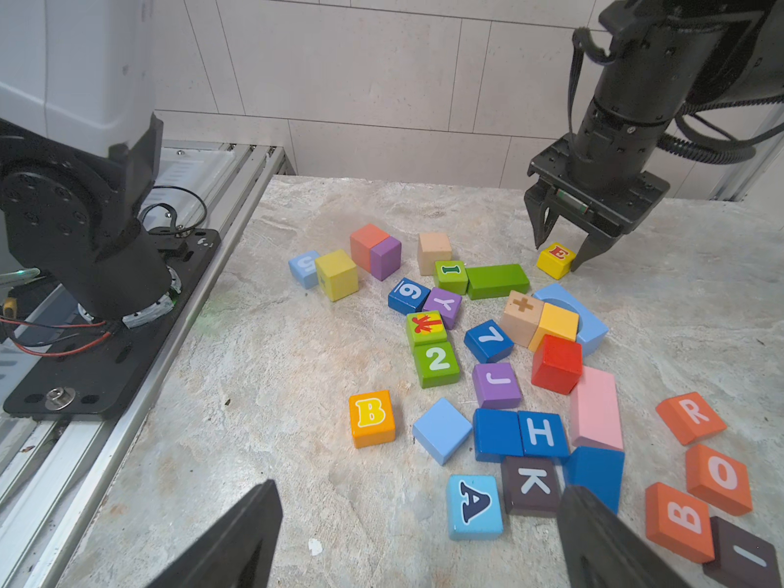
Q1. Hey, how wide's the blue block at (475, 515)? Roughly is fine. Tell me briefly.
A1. 31 millimeters

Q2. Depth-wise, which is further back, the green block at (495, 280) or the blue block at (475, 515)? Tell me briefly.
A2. the green block

